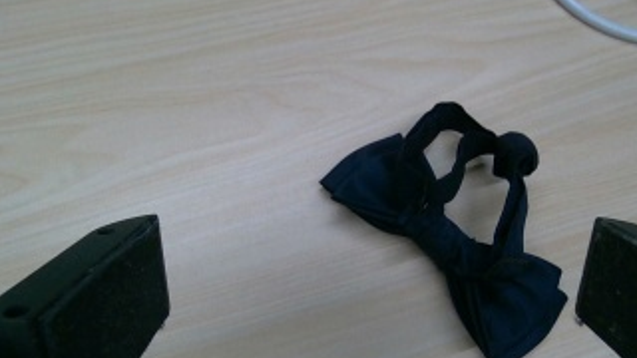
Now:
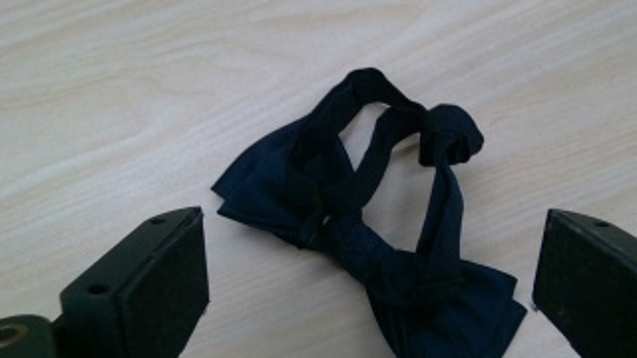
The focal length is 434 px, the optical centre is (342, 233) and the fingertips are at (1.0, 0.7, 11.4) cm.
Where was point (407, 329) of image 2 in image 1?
[480, 298]
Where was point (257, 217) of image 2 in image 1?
[363, 205]
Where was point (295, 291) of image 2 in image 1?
[383, 268]
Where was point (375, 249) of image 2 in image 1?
[456, 237]
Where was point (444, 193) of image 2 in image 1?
[518, 197]
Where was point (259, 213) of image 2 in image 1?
[364, 202]
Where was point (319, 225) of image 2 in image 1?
[414, 214]
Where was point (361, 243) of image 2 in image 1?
[445, 231]
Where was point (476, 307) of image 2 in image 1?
[532, 289]
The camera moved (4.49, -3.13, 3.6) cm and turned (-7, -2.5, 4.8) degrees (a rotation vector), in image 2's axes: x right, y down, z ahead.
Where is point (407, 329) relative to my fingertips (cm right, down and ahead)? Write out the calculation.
In image 1: (480, 298)
Lens distortion: small
Without the rotation = (480, 298) rotated by (7, 2.5, -4.8) degrees = (503, 233)
Disparity in x = 503 − 407 = 96 px
Pixels from centre = 503 − 342 = 161 px
Depth = (focal length × move right − pixels from centre × move ahead) ÷ disparity = (434 × 4.49 − 161 × 3.6) ÷ 96 = (1948.66 − 579.6) ÷ 96 = 1369.06 ÷ 96 = 14.3 cm
Right of the camera = (x − centre x) × depth ÷ focal length = (407 − 342) × 14.3 ÷ 434 = 2.1 cm
Down from the camera = (y − centre y) × depth ÷ focal length = (329 − 233) × 14.3 ÷ 434 = 3.2 cm
From the fingertips = (right, down, depth) − fingertips = (2.1, 3.2, 14.3) − (1.0, 0.7, 11.4) = (1.1, 2.5, 2.9) cm
Would closing now pinch that exact spot? no
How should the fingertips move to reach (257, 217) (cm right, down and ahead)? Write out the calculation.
In image 1: (363, 205)
Lens distortion: small
Without the rotation = (363, 205) rotated by (7, 2.5, -4.8) degrees = (378, 148)
Disparity in x = 378 − 257 = 121 px
Pixels from centre = 378 − 342 = 36 px
Depth = (focal length × move right − pixels from centre × move ahead) ÷ disparity = (434 × 4.49 − 36 × 3.6) ÷ 121 = (1948.66 − 129.6) ÷ 121 = 1819.06 ÷ 121 = 15.0 cm
Right of the camera = (x − centre x) × depth ÷ focal length = (257 − 342) × 15.0 ÷ 434 = -2.9 cm
Down from the camera = (y − centre y) × depth ÷ focal length = (217 − 233) × 15.0 ÷ 434 = -0.6 cm
From the fingertips = (right, down, depth) − fingertips = (-2.9, -0.6, 15.0) − (1.0, 0.7, 11.4) = (-3.9, -1.3, 3.6) cm
Would closing now pinch that exact spot? no
